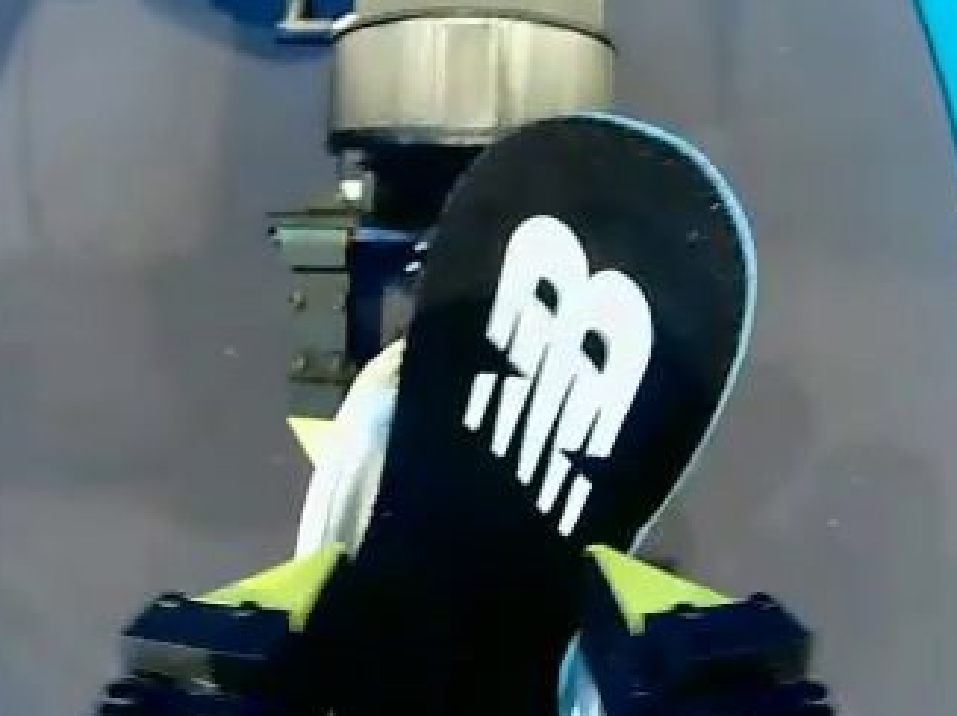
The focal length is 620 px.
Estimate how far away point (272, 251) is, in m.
0.262
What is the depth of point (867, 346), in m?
0.236
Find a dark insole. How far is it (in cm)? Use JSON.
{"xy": [587, 278], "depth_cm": 10.3}
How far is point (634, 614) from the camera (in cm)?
8.6
